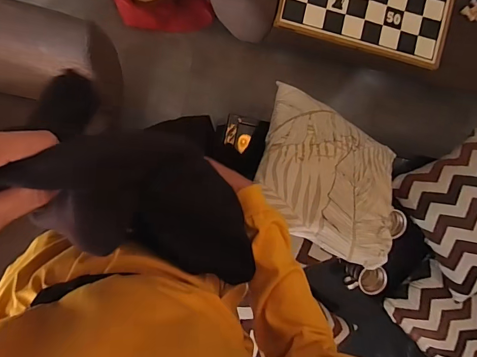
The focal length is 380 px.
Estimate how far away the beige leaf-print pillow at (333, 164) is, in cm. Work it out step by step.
Edges: (255, 174), (392, 245)
True span ≈ 34.7 cm
Span in pixels = sqrt((392 - 255)^2 + (245 - 174)^2) = 154 px
Depth = focal length * true span / span in pixels = 380 * 34.7 / 154 = 85.6 cm
